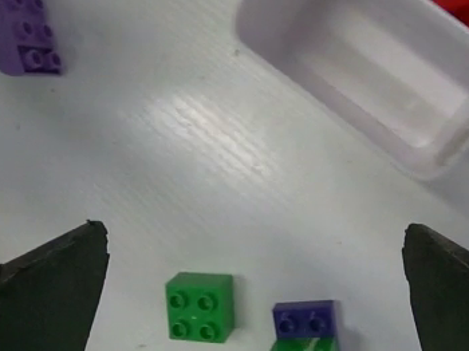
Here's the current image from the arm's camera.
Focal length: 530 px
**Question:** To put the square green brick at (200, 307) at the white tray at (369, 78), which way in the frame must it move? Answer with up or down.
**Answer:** up

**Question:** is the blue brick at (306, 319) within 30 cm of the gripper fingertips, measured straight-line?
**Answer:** Yes.

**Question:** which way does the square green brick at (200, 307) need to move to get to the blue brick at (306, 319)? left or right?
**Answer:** right

